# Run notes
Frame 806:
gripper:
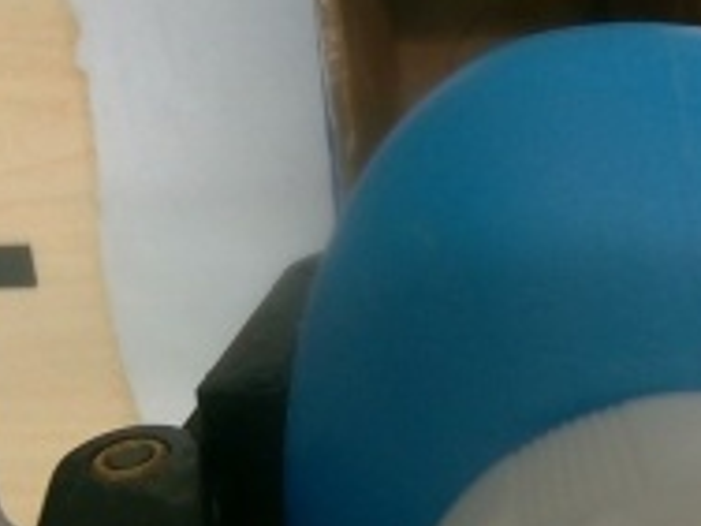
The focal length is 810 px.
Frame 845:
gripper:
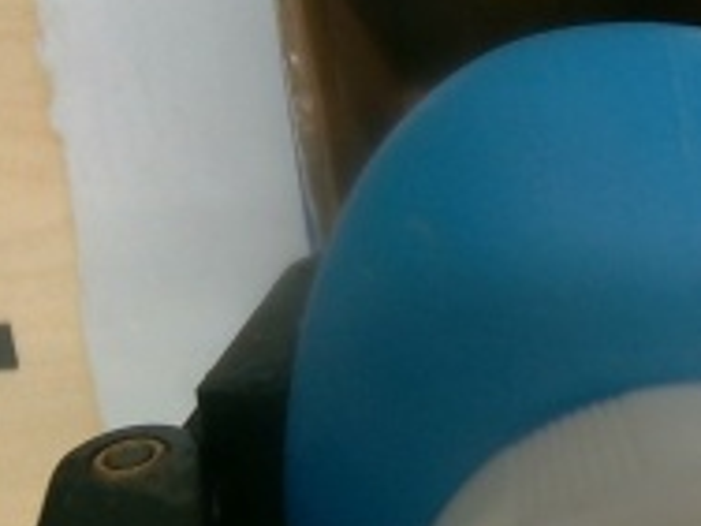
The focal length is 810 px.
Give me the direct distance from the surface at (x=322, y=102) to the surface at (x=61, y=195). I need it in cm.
23.1

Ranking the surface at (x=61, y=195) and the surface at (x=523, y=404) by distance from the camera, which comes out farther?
surface at (x=61, y=195)

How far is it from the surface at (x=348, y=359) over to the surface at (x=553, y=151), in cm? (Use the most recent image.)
2.9

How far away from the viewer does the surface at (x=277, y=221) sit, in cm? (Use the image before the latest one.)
38.8

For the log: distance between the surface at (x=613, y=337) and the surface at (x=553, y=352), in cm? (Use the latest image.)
0.6

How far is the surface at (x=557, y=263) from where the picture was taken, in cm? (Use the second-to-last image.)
7.4

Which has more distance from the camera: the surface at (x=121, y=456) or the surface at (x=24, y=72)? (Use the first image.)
surface at (x=24, y=72)

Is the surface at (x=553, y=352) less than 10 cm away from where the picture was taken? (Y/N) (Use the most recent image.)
Y

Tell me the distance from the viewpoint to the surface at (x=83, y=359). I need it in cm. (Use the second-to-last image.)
43.5

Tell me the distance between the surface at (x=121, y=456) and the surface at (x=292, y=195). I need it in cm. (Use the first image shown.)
30.1

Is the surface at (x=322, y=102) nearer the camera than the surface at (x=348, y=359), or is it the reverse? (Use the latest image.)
surface at (x=348, y=359)

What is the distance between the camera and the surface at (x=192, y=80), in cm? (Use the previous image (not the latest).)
37.7

